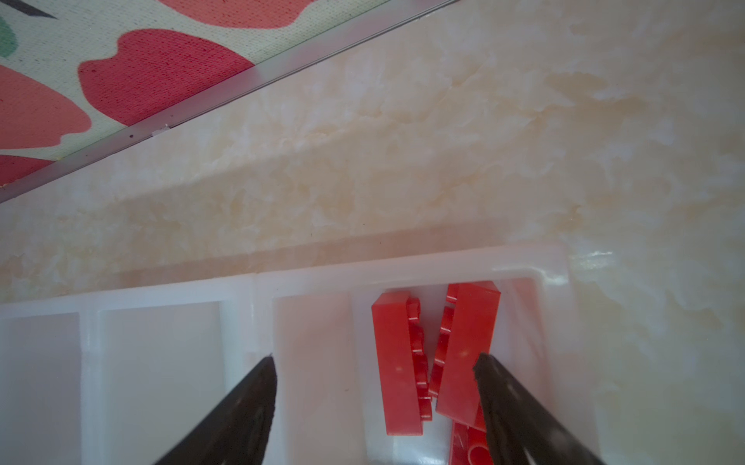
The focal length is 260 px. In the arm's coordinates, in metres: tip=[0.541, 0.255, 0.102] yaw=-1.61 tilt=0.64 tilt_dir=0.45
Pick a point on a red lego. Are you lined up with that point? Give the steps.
Red lego: pixel (399, 334)
Where the gripper would land if lowered vertically: (402, 331)
Gap right in the image ≈ -0.002 m
Gap up in the image ≈ -0.002 m
Image right, in the arm's axes = (cos(yaw), sin(yaw)) = (cos(-1.61), sin(-1.61)) = (-0.039, -0.999)
Image up, in the arm's axes = (-sin(yaw), cos(yaw)) = (0.999, -0.039)
Move = gap right × image right + gap up × image up = -0.002 × (-0.039, -0.999) + (-0.002) × (0.999, -0.039) = (-0.002, 0.002) m
Target = tip + move = (0.541, 0.255) + (-0.002, 0.002) = (0.539, 0.257) m
Distance to move = √((-0.002)² + 0.002²) = 0.003 m
Lined up (within 0.02 m)? 0.003 < 0.02, so yes
